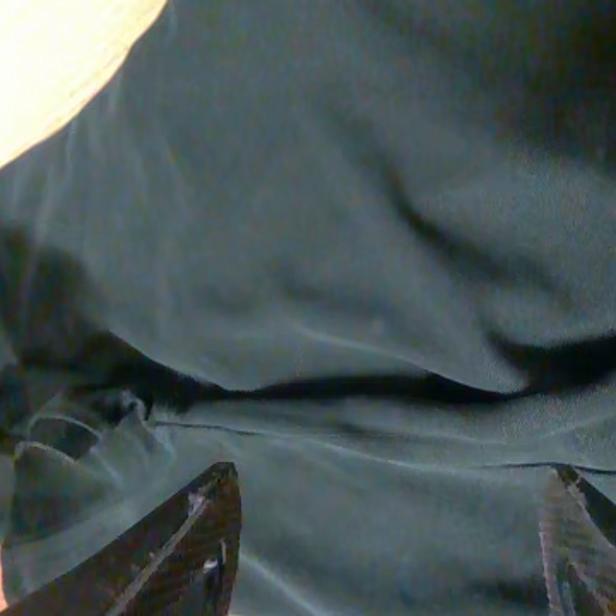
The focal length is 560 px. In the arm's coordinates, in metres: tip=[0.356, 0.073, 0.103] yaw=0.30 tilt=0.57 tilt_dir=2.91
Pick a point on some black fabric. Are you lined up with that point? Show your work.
Black fabric: pixel (452, 245)
Spot straight below the gripper: (541, 372)
Gap right in the image ≈ -0.030 m
Gap up in the image ≈ 0.041 m
Image right, in the arm's axes = (cos(yaw), sin(yaw)) = (cos(0.30), sin(0.30)) = (0.955, 0.296)
Image up, in the arm's axes = (-sin(yaw), cos(yaw)) = (-0.296, 0.955)
Move = gap right × image right + gap up × image up = -0.030 × (0.955, 0.296) + 0.041 × (-0.296, 0.955) = (-0.041, 0.030) m
Goal = tip + move = (0.356, 0.073) + (-0.041, 0.030) = (0.315, 0.103) m
Distance to move = √((-0.041)² + 0.030²) = 0.051 m
Lined up (within 0.02 m)? 0.051 ≥ 0.02, so no
